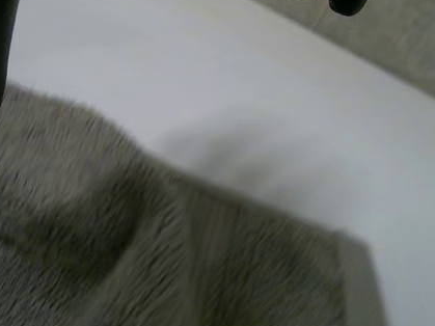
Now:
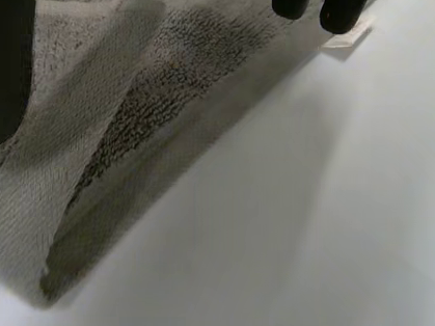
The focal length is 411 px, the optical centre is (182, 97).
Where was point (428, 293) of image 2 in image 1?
out of view
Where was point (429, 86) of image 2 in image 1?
out of view
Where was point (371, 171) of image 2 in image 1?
out of view
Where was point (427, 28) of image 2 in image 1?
out of view
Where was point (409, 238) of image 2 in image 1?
out of view
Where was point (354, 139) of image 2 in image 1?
out of view
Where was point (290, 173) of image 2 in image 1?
out of view
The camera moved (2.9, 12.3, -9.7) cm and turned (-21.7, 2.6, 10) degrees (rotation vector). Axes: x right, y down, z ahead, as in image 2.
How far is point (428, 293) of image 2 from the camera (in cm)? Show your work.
Match in image 1: out of view, so can't triangulate
Depth ≈ 15.1 cm
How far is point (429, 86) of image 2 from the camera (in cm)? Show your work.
Match in image 1: out of view, so can't triangulate
Depth ≈ 23.0 cm
